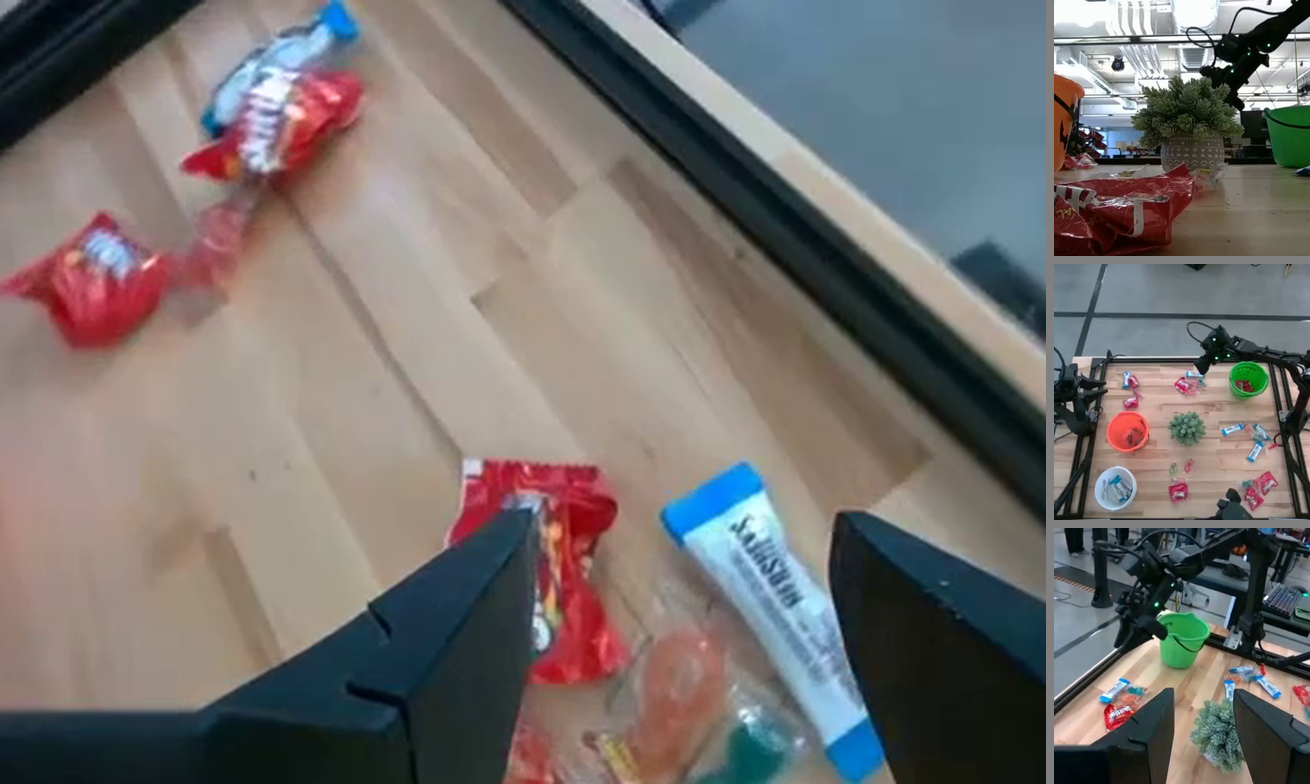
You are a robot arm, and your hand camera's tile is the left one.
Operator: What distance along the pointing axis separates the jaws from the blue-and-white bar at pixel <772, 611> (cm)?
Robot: roughly 9.7 cm
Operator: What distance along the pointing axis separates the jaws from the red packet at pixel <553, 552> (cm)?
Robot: roughly 11.8 cm
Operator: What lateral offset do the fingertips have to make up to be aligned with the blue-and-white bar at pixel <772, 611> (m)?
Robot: right 0.031 m
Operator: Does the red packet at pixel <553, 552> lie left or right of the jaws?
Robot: left
